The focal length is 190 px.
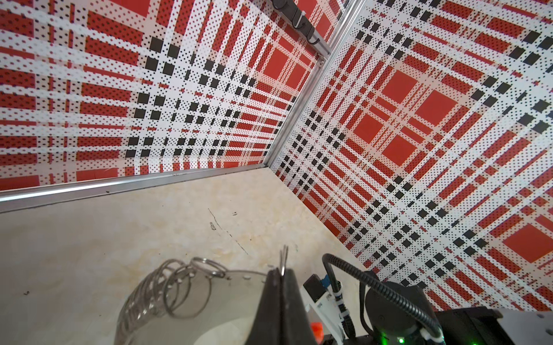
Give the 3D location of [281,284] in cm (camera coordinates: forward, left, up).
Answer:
(8.2, 0.0, -4.5)

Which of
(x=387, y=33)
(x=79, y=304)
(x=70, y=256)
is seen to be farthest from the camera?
(x=387, y=33)

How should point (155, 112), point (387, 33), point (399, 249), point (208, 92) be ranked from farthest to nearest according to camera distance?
1. point (399, 249)
2. point (387, 33)
3. point (208, 92)
4. point (155, 112)

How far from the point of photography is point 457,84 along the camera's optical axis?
1.711ft

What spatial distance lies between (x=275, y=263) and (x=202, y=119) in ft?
1.291

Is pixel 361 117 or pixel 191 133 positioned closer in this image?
pixel 191 133

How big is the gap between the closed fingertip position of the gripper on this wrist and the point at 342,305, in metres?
0.272

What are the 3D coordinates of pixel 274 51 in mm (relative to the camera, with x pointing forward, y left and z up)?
(529, 17, 303)

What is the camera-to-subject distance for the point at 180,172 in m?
0.550

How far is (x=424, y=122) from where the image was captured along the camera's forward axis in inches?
22.43

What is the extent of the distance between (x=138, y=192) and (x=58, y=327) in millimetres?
231

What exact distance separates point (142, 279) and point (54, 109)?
28.9 centimetres

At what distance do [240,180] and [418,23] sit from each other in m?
0.680

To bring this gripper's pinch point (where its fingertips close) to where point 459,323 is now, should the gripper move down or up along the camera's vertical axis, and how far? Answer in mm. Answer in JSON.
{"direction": "down", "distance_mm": 126}

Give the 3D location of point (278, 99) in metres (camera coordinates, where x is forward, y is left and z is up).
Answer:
(0.674, 0.009, 0.230)

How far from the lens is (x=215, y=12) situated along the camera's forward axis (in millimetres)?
370

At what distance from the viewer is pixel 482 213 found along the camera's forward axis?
52.4cm

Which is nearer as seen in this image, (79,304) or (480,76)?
(79,304)

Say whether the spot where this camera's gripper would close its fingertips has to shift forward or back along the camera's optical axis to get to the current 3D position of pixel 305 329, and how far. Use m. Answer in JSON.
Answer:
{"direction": "back", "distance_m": 0.034}

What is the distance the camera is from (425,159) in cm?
57.7

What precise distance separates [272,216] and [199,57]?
16.63 inches

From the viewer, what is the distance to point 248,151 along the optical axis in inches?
29.40

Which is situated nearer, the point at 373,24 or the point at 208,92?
the point at 208,92

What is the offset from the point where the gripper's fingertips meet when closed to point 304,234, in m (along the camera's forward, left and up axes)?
(0.510, -0.076, -0.135)

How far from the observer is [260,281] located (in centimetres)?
39.9

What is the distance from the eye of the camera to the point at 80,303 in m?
0.256

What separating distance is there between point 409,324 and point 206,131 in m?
0.560
